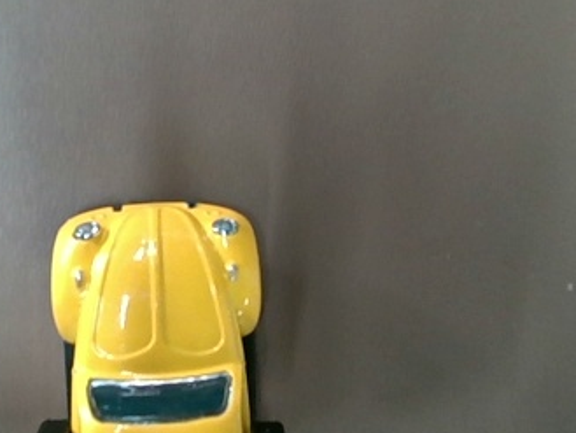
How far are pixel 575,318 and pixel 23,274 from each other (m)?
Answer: 0.143 metres
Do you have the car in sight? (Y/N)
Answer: Y
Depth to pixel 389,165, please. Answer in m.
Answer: 0.175 metres
